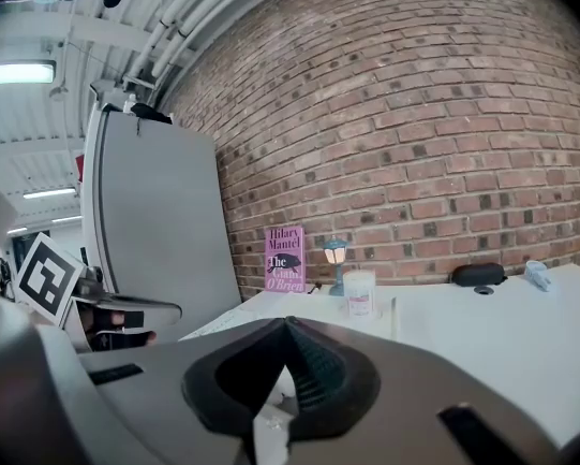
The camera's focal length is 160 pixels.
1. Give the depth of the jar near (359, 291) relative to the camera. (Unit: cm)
I'd estimate 22.7 cm.
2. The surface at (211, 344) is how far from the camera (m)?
I'd estimate 0.066 m.
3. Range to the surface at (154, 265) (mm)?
I'd say 446 mm.
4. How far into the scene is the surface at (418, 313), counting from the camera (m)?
The depth is 0.305 m.
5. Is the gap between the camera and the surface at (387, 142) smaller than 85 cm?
yes
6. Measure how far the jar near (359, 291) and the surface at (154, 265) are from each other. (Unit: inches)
About 23.9 in, straight-line.
